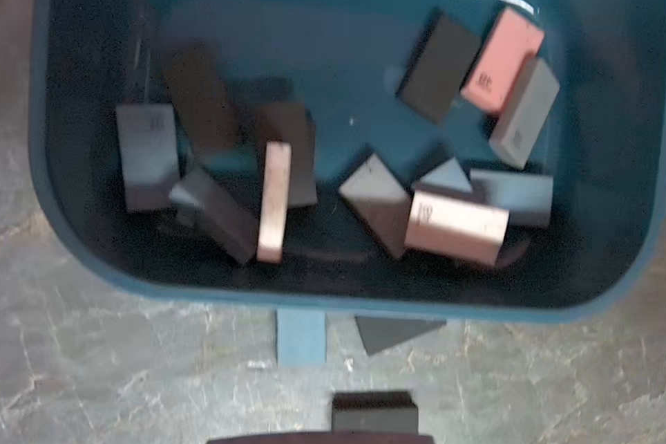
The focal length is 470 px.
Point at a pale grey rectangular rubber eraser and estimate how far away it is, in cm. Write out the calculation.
Location: (536, 86)
Edge pixels: (503, 161), (547, 65)
Apparent size = sqrt((547 - 503)**2 + (161 - 65)**2) = 106 px
Physical size ~ 5.0 cm
Distance from the camera = focal length * physical size / apparent size = 470 * 5.0 / 106 = 22.2 cm
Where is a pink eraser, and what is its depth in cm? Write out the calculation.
Location: (513, 43)
Edge pixels: (478, 106), (525, 18)
Apparent size = sqrt((525 - 478)**2 + (106 - 18)**2) = 100 px
Physical size ~ 4.9 cm
Distance from the camera = focal length * physical size / apparent size = 470 * 4.9 / 100 = 23.0 cm
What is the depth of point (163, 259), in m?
0.197
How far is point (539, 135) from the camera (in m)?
0.246
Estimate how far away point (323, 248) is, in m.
0.235
